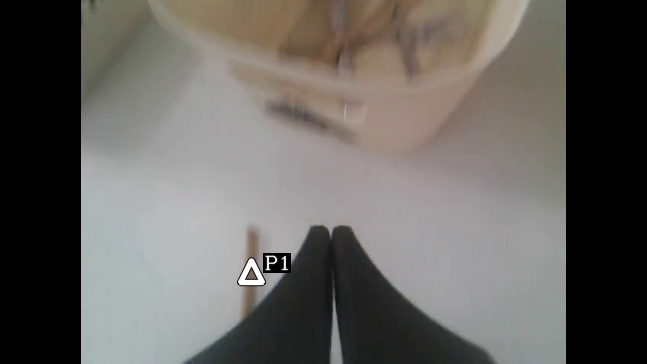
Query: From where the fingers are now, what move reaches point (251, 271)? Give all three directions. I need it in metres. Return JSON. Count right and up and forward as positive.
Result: {"right_m": -0.050, "up_m": -0.094, "forward_m": 0.126}
